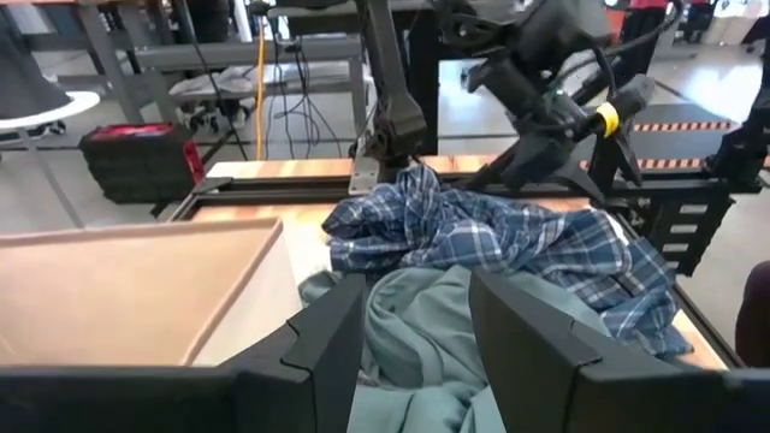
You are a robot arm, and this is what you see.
How far ahead of the fingertips, in the direction they point, is the teal-grey shirt located at (x=421, y=350)? I need it in centimetres. Answer in JSON.

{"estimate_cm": 18.8}

wrist cam says up or down from the tool axis for the teal-grey shirt located at (x=421, y=350)? Answer in JSON.

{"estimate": "down"}

